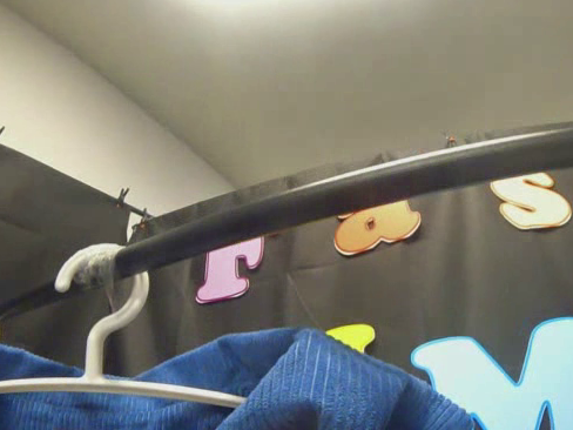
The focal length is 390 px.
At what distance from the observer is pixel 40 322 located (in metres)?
0.79

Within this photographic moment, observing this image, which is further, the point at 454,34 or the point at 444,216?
the point at 454,34

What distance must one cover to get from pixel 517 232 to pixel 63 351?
3.762ft

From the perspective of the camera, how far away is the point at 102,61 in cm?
198.1

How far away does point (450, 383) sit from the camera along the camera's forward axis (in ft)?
1.77

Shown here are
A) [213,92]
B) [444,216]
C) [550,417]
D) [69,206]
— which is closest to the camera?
[550,417]

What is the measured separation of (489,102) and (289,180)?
71.30 inches

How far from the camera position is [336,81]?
86.48 inches

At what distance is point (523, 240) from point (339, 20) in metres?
1.69

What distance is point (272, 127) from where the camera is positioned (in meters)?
2.58

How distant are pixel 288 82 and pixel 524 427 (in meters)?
2.25

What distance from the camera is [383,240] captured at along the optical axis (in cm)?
85.8

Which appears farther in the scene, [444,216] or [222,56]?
[222,56]

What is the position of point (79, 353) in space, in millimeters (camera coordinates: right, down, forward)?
(-569, 379, 838)

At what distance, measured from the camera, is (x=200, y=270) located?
1.04m

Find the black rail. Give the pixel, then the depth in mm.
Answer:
[457, 174], 131 mm

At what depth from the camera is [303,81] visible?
7.259 feet

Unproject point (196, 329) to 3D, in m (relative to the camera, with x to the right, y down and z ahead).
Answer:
(-0.232, 0.318, 0.892)
